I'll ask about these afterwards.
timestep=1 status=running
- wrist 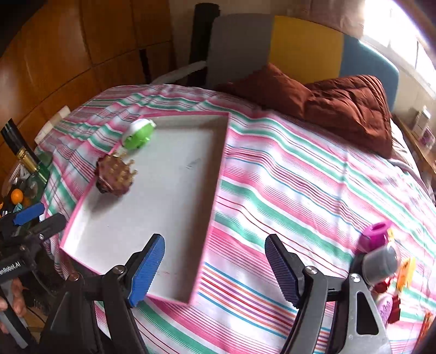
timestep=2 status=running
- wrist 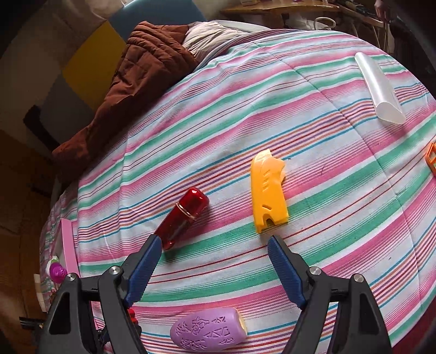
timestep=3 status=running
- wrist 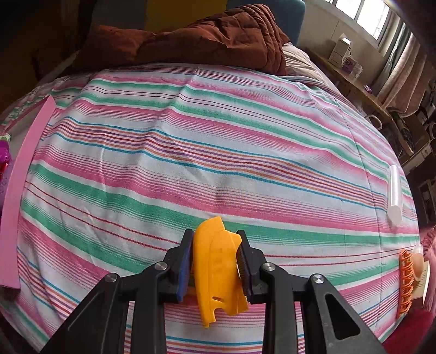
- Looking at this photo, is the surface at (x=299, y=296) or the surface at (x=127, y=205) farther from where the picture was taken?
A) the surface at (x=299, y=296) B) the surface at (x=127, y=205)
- B) the surface at (x=127, y=205)
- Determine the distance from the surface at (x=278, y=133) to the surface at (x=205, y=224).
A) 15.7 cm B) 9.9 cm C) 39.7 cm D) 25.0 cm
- A) 15.7 cm
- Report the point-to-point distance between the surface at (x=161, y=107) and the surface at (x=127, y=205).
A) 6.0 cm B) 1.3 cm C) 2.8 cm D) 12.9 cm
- D) 12.9 cm
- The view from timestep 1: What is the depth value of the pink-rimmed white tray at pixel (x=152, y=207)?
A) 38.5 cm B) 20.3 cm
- B) 20.3 cm
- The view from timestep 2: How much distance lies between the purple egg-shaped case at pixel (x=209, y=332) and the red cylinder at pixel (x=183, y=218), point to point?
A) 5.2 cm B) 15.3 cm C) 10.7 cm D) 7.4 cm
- C) 10.7 cm
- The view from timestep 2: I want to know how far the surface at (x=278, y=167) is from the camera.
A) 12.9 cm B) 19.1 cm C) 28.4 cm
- A) 12.9 cm
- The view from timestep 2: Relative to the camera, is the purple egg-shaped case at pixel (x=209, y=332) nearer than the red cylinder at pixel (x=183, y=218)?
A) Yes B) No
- A) Yes
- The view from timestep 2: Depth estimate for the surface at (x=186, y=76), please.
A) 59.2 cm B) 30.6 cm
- B) 30.6 cm
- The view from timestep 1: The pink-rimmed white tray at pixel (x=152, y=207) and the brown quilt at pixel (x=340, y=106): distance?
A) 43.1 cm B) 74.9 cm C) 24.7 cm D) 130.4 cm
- A) 43.1 cm
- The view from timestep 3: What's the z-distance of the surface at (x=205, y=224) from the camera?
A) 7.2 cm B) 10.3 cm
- B) 10.3 cm
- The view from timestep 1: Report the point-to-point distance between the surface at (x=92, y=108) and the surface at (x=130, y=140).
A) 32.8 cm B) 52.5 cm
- B) 52.5 cm
